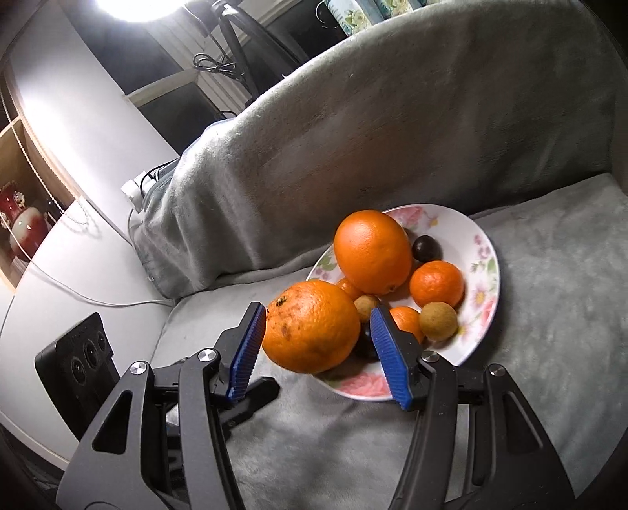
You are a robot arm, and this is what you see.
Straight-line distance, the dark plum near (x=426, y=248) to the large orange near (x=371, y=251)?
The distance from the dark plum near (x=426, y=248) to the large orange near (x=371, y=251) is 52mm.
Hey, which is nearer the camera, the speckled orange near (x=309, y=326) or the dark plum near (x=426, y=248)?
Looking at the speckled orange near (x=309, y=326) and the dark plum near (x=426, y=248), what sits nearer the lens is the speckled orange.
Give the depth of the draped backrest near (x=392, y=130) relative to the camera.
The draped backrest near (x=392, y=130) lies at roughly 172mm from the camera.
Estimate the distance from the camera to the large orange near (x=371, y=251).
From where the picture was taken, the large orange near (x=371, y=251) is about 179mm away.
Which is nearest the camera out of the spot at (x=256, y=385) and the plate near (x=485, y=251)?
Comparing how far the spot at (x=256, y=385) and the plate near (x=485, y=251) are from the camera, the nearer is the spot at (x=256, y=385).
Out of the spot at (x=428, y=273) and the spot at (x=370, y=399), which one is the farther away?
Between the spot at (x=428, y=273) and the spot at (x=370, y=399), the one lying at greater depth is the spot at (x=428, y=273).
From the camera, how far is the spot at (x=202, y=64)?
The picture puts the spot at (x=202, y=64) at a depth of 222mm.
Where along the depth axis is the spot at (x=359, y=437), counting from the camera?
Along the camera's viewing axis, the spot at (x=359, y=437) is 133mm out.
